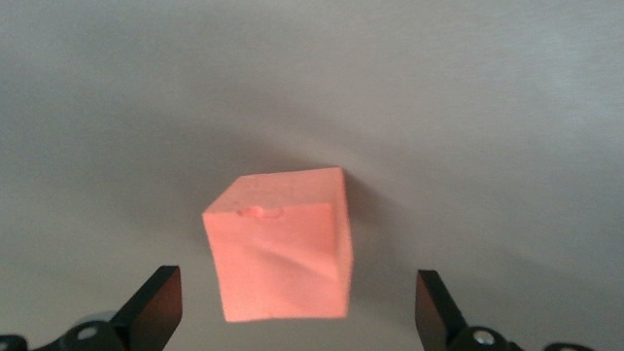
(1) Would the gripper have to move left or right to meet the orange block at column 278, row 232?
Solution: left
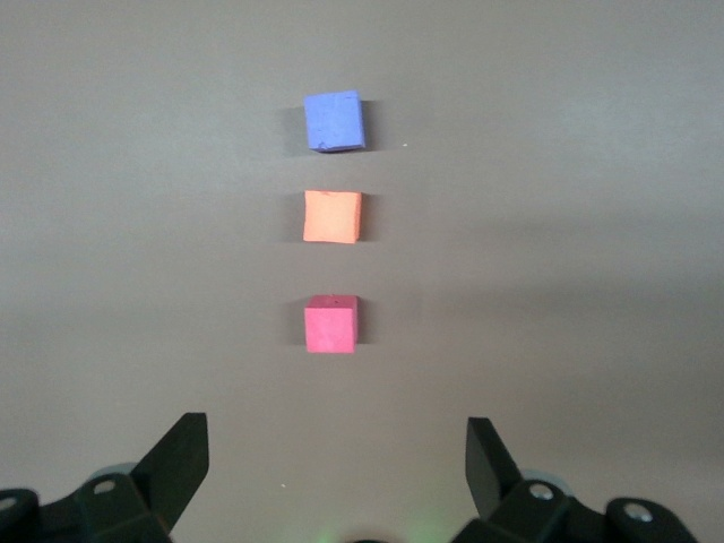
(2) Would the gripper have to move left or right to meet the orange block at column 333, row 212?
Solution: left
